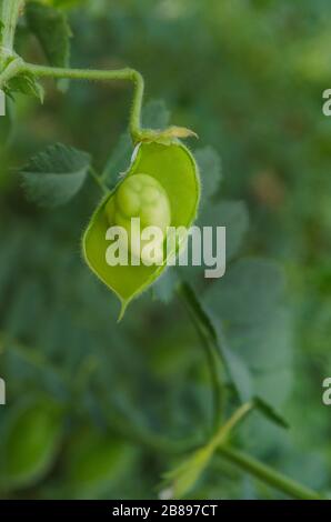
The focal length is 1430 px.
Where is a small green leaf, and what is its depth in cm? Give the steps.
Location: (54, 174)
Opposite edges: (27, 194), (88, 154)
Apparent size = sqrt((88 - 27)**2 + (194 - 154)**2) = 73 px
Physical size ~ 1.1 cm
Distance from the camera = focal length * physical size / apparent size = 1430 * 1.1 / 73 = 21.5 cm
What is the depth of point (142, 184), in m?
0.185
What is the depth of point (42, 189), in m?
0.204
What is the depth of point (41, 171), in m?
0.203
